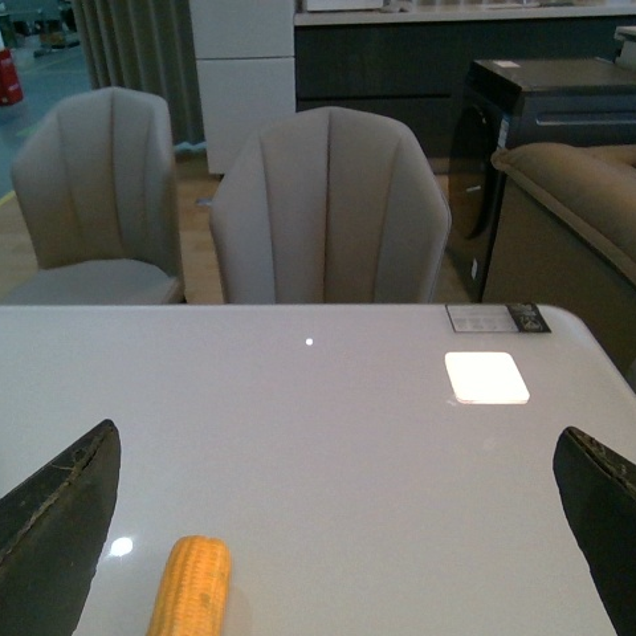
How far should I advance the hand so its fingertips are level with the corn in inches? Answer in JSON. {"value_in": 6.0}
Looking at this frame, should the TCP go left to align with the corn? Answer in JSON. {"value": true}
Find the gripper-frame vertical offset from the pointing axis to the corn. Answer in inches. Answer in JSON. Count up as positive. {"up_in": -11.1}
